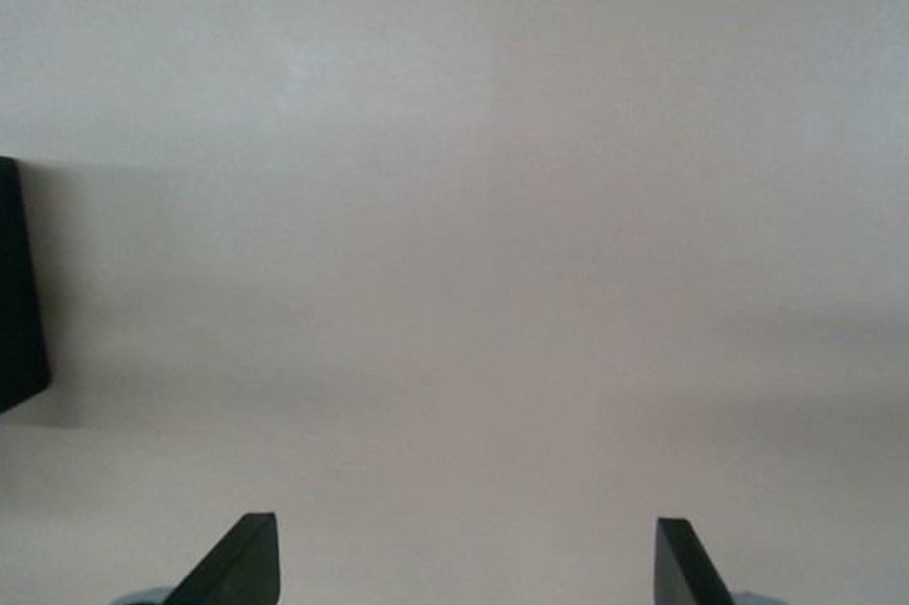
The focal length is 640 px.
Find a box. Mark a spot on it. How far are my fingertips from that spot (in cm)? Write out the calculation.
Where the fingertips would meet: pixel (474, 532), depth ≈ 16.4 cm
Box: pixel (7, 289), depth ≈ 56.6 cm
Ahead = object depth - fingertip depth = 56.6 - 16.4 = 40.2 cm
Right of the fingertips ≈ -44.2 cm
Down from the fingertips ≈ -6.9 cm
Distance = sqrt(ahead^2 + right^2 + down^2) = sqrt(40.2^2 + (-44.2)^2 + (-6.9)^2) = 60.1 cm
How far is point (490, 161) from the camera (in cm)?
52.9
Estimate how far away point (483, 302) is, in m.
0.555
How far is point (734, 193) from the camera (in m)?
0.513
